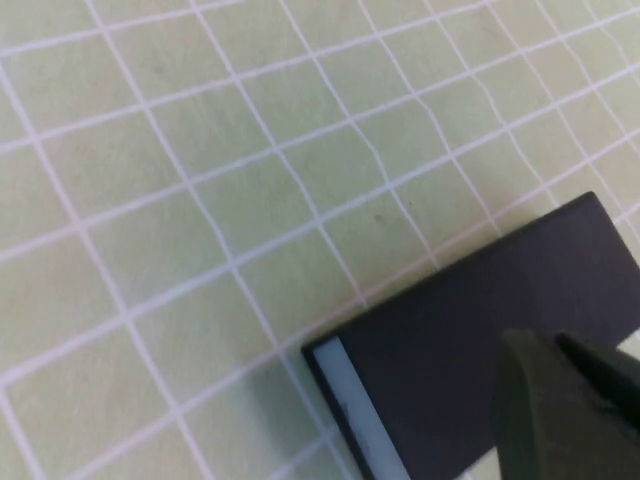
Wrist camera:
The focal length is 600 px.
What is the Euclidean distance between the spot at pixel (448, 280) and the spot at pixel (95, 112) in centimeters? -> 16.5 cm
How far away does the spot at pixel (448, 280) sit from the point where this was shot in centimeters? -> 25.3 cm
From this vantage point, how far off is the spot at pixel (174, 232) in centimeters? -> 25.0 cm
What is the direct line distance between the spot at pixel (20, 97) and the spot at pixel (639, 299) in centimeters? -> 29.3 cm
